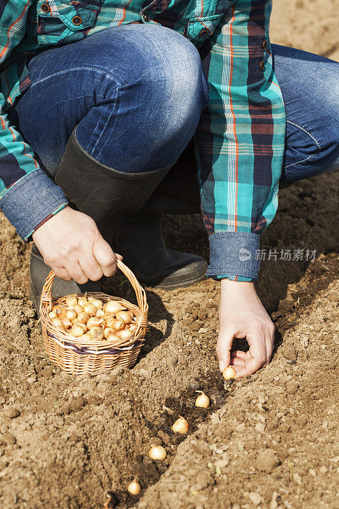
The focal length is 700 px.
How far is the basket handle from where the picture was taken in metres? 1.20 m
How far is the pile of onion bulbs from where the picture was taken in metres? 1.23 m
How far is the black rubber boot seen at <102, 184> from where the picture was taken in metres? 1.21 m
